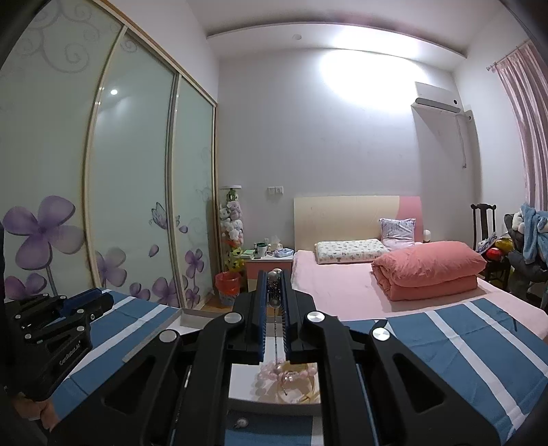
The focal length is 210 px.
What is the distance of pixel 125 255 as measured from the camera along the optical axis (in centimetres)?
103.5

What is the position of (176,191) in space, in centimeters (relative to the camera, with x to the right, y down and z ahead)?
(-79.2, -25.1, 158.7)

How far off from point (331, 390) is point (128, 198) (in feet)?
4.570

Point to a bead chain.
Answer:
[274, 292]

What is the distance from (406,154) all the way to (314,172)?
1125 millimetres

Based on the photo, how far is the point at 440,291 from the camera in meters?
0.866

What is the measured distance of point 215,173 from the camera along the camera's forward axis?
232.1 cm

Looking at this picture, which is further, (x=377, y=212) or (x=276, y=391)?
(x=377, y=212)

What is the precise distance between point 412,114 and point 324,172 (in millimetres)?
1425

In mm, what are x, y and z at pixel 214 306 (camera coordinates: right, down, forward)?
(-577, 820, 1909)

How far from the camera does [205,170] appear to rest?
2.124 metres

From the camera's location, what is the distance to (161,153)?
139.5 cm

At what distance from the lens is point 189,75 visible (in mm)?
1536

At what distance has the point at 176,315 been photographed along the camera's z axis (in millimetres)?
377

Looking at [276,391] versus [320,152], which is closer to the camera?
[276,391]

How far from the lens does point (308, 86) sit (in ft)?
6.900

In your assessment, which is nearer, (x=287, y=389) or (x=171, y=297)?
(x=287, y=389)

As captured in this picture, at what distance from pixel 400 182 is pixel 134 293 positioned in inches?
103.77
